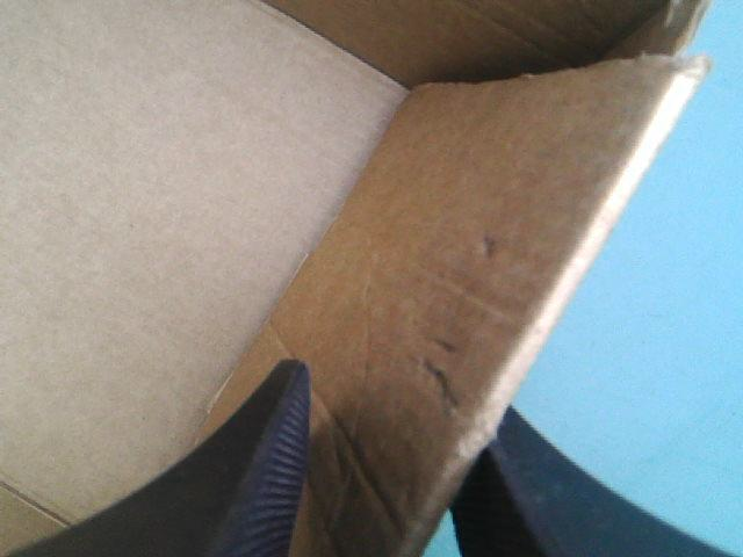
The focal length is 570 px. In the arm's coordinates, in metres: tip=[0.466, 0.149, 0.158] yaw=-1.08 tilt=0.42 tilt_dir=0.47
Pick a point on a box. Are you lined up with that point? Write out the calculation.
Box: pixel (488, 232)
Where the gripper would land: (376, 402)
Error right in the picture ~ 0.020 m
Error up in the picture ~ 0.035 m
Picture right, in the arm's axes = (cos(yaw), sin(yaw)) = (cos(-1.08), sin(-1.08)) = (0.471, -0.882)
Picture up, in the arm's axes = (-sin(yaw), cos(yaw)) = (0.882, 0.471)
Move = error right * picture right + error up * picture up = 0.020 * (0.471, -0.882) + 0.035 * (0.882, 0.471) = (0.040, -0.001) m
Goal = tip + move = (0.466, 0.149) + (0.040, -0.001) = (0.506, 0.148) m
Distance to move = sqrt(0.040**2 + (-0.001)**2) = 0.040 m
Lined up (within 0.02 m)? 0.040 >= 0.02, so no
